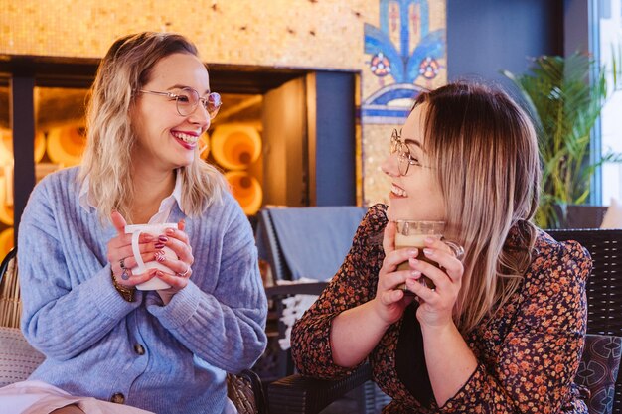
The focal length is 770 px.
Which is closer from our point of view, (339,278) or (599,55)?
(339,278)

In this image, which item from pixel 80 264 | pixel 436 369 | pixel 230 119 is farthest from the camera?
pixel 230 119

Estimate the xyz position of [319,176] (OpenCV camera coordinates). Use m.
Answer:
(0.07, -0.26, 6.44)

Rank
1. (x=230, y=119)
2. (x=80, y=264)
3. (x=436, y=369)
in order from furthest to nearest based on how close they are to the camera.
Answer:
1. (x=230, y=119)
2. (x=80, y=264)
3. (x=436, y=369)

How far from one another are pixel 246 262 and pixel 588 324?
36.2 inches

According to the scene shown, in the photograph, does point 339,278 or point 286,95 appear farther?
point 286,95

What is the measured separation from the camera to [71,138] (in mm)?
6023

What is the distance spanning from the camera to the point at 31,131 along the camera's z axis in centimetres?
576

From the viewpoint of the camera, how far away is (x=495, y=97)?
164cm

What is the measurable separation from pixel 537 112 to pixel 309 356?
5588mm

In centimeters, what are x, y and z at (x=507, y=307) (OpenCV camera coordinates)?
(40, 21, 159)

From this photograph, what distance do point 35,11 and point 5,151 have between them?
1.05 meters

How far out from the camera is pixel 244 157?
261 inches

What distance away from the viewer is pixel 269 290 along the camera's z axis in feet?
10.6

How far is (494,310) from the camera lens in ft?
5.26

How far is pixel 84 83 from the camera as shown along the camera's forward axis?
611 centimetres

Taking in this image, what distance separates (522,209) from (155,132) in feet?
2.91

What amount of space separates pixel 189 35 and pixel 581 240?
4396mm

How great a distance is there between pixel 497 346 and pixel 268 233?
2432mm

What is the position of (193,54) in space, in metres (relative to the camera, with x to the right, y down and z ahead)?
(-0.30, -0.39, 1.99)

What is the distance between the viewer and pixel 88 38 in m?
5.68

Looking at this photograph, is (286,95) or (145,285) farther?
(286,95)

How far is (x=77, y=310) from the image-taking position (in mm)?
1733
